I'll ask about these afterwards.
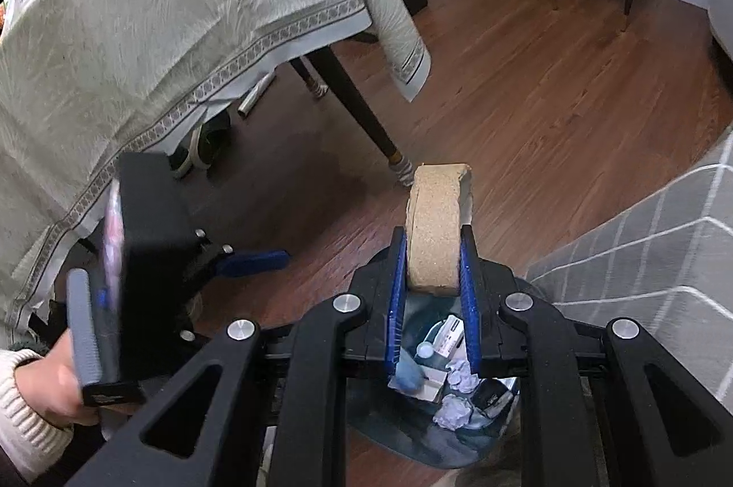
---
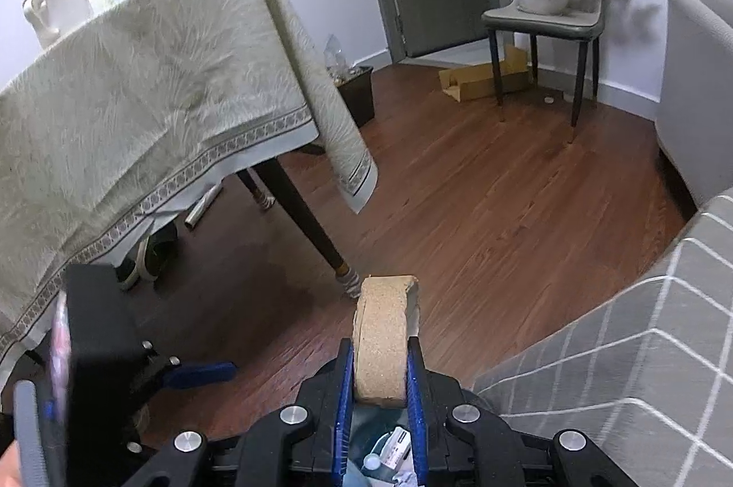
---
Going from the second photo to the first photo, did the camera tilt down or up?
down
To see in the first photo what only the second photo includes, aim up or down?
up
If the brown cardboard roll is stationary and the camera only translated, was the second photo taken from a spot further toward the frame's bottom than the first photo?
no
